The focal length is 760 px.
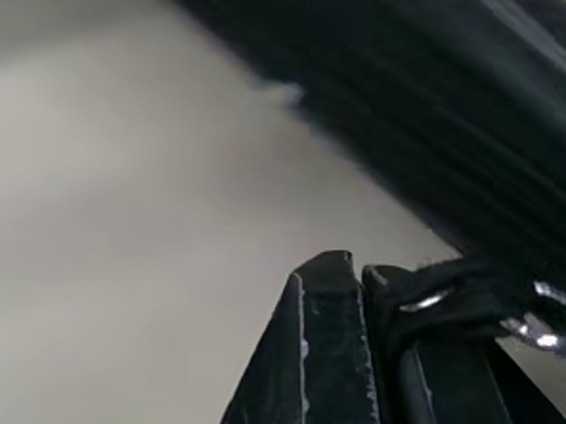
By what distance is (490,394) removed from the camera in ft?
0.22

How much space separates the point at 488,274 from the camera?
0.08 m

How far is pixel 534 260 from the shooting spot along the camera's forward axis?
80 millimetres

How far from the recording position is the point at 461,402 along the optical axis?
0.07 metres

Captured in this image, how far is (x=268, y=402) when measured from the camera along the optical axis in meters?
0.07

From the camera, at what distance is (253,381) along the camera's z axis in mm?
73

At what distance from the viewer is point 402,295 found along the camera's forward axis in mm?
75

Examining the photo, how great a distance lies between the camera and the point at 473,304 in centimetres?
7.4

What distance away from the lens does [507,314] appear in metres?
0.07
